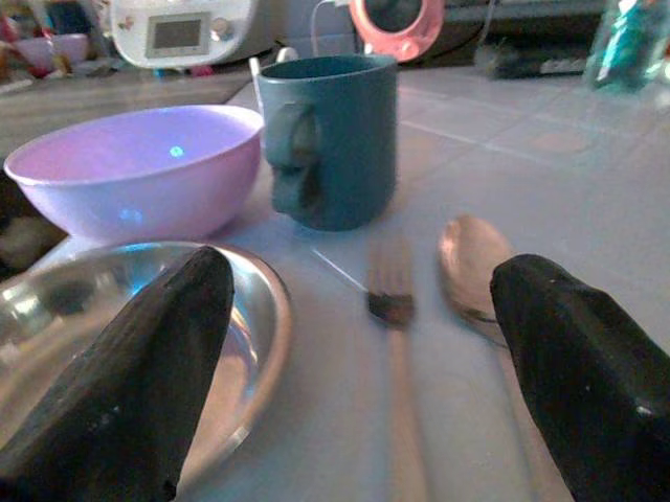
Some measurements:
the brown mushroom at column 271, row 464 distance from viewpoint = not visible
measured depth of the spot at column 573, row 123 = 0.409 m
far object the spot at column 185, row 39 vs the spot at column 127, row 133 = the spot at column 185, row 39
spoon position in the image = column 471, row 268
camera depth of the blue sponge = not in the image
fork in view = YES
